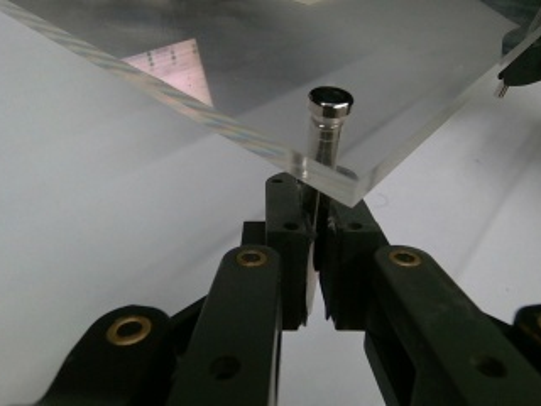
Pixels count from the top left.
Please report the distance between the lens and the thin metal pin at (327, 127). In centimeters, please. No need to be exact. ~8 cm
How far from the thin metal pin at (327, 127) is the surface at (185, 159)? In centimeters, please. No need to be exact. ~11 cm
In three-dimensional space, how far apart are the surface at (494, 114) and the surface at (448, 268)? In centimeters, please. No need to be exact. ~18 cm
